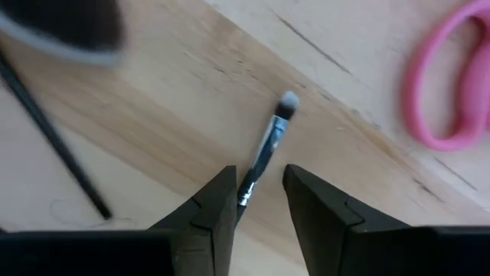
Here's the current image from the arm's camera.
If the wrist rolled 180 degrees so the camera is upside down, would the thin silver-tipped brush near (288, 104) show up to the left or right of the small thin brush near (19, 90)?
Left
To push the thin silver-tipped brush near (288, 104) away from the small thin brush near (19, 90), should I put my hand on the right or left side of the thin silver-tipped brush near (288, 104), as seen from the camera?
Left
